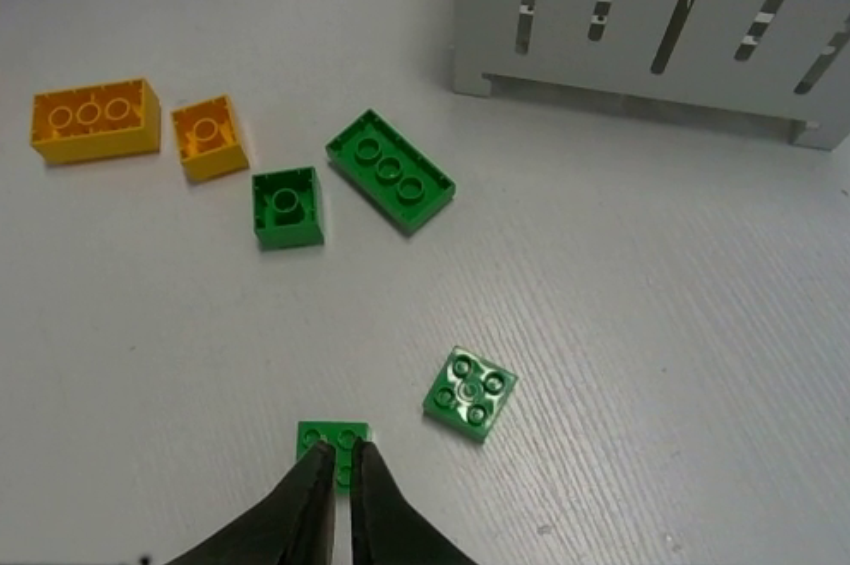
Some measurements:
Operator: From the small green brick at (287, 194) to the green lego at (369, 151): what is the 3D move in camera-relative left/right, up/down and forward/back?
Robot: Right by 41 millimetres, up by 26 millimetres, forward by 14 millimetres.
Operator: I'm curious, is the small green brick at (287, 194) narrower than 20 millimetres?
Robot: No.
